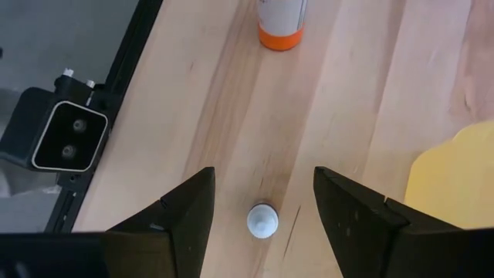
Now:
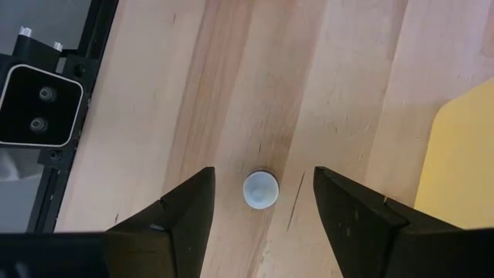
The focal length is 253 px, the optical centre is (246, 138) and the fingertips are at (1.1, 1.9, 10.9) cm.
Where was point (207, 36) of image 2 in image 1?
[219, 83]
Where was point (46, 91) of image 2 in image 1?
[79, 123]
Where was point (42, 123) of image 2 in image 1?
[71, 150]
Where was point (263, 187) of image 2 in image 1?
[264, 219]
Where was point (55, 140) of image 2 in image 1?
[79, 166]
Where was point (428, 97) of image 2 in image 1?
[407, 148]
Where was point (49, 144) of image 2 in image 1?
[74, 169]
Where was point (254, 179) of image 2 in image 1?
[257, 212]
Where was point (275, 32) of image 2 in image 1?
[280, 83]
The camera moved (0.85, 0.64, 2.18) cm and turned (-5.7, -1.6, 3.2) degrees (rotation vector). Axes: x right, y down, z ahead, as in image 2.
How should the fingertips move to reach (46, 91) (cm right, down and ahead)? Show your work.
In image 1: (79, 123)
Lens distortion: small
Without the rotation = (79, 123) rotated by (5.7, 1.6, -3.2) degrees = (86, 107)
Parallax in x = 86 − 46 = 40 px
Pixels from centre = 86 − 246 = -160 px
Depth = (focal length × move right − pixels from centre × move ahead) / parallax = (253 × 0.85 − (-160) × 2.18) / 40 = (215.05 − (-348.8)) / 40 = 563.85 / 40 = 14.1 cm
Right of the camera ≈ -11.3 cm
Down from the camera ≈ -2.7 cm
From the fingertips = (right, down, depth) − fingertips = (-11.3, -2.7, 14.1) − (1.1, 1.9, 10.9) = (-12.4, -4.6, 3.2) cm
Between the fingers? no
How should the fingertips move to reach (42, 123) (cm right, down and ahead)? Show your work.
In image 1: (71, 150)
Lens distortion: small
Without the rotation = (71, 150) rotated by (5.7, 1.6, -3.2) degrees = (82, 134)
Parallax in x = 82 − 42 = 40 px
Pixels from centre = 82 − 246 = -164 px
Depth = (focal length × move right − pixels from centre × move ahead) / parallax = (253 × 0.85 − (-164) × 2.18) / 40 = (215.05 − (-357.52)) / 40 = 572.57 / 40 = 14.3 cm
Right of the camera ≈ -11.7 cm
Down from the camera ≈ -0.9 cm
From the fingertips = (right, down, depth) − fingertips = (-11.7, -0.9, 14.3) − (1.1, 1.9, 10.9) = (-12.8, -2.8, 3.4) cm
Between the fingers? no
